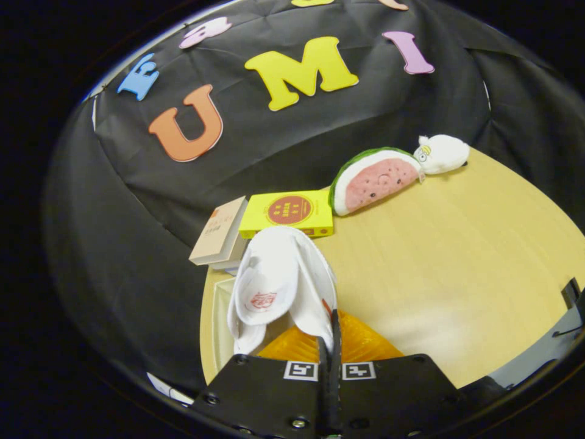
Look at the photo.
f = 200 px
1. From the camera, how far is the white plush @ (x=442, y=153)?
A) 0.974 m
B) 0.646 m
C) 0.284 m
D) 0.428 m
D
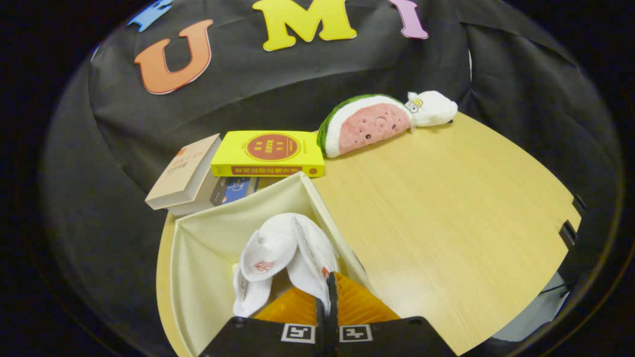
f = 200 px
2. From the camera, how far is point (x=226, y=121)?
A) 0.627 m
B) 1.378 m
A
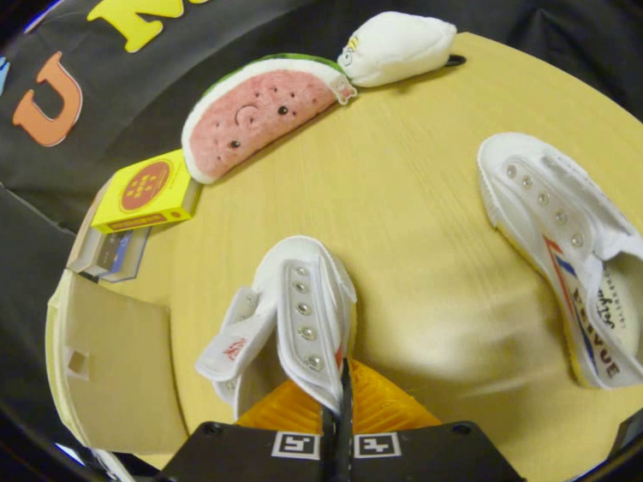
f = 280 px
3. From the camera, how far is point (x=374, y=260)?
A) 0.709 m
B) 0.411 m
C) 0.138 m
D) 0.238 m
D
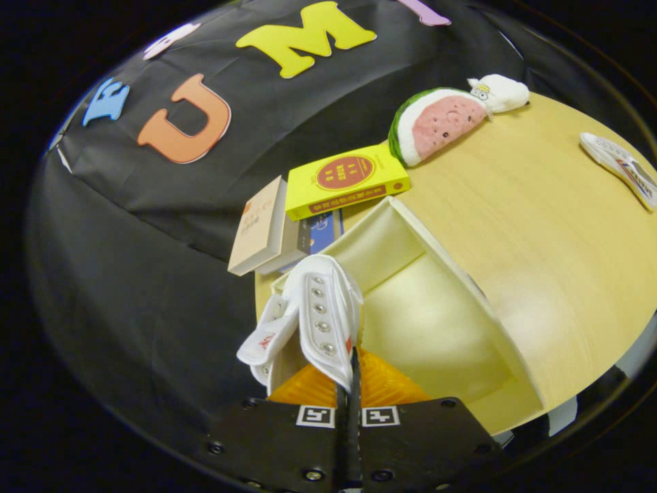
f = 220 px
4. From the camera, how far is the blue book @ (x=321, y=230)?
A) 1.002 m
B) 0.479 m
B
